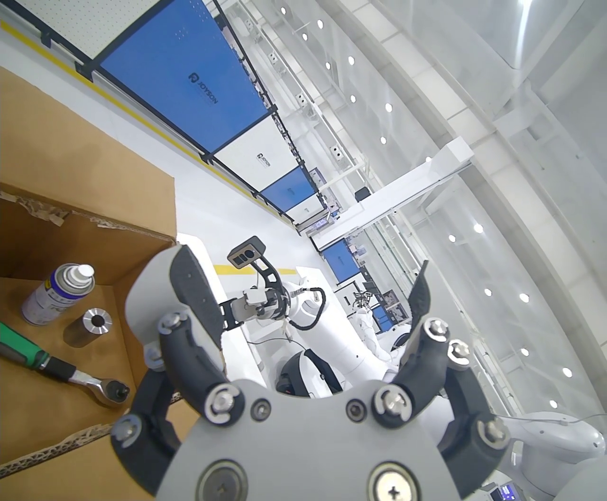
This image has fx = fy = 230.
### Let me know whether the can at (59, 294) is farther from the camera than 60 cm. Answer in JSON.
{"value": false}

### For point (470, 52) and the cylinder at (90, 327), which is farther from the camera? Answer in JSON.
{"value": "point (470, 52)"}

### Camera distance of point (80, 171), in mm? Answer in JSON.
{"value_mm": 248}

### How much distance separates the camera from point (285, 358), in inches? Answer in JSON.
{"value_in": 84.7}

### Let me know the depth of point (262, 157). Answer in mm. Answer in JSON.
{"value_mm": 3616}

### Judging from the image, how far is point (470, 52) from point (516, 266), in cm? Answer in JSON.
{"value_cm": 474.3}

